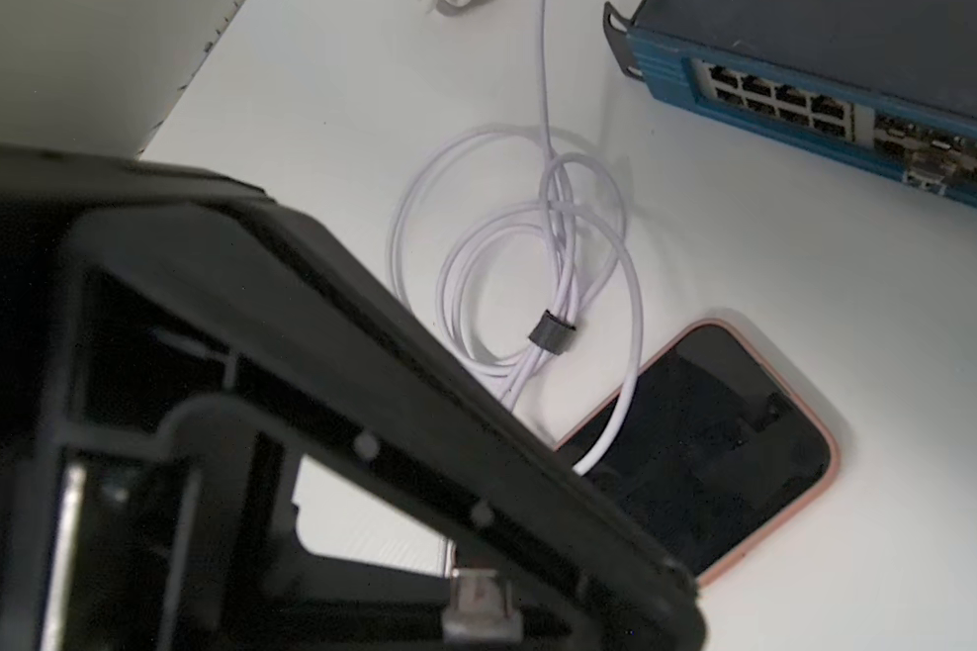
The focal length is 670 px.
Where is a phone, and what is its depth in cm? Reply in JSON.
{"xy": [719, 458], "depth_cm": 24.6}
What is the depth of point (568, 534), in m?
0.08
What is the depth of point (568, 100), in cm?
33.3
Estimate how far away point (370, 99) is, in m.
0.41
